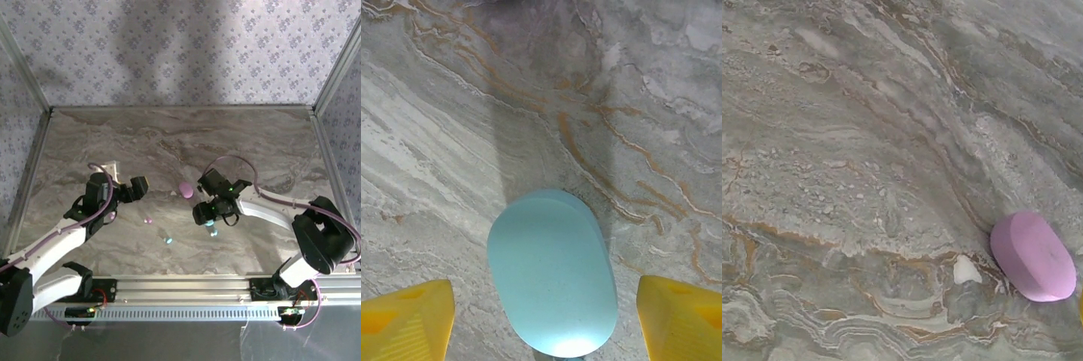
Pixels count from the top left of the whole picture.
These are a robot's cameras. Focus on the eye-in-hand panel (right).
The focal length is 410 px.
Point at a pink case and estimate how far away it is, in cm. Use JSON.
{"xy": [1032, 256], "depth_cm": 25.0}
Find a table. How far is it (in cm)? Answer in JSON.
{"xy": [792, 79], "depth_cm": 26.0}
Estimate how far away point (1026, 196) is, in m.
0.309
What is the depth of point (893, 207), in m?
0.252
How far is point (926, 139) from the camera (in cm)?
28.9
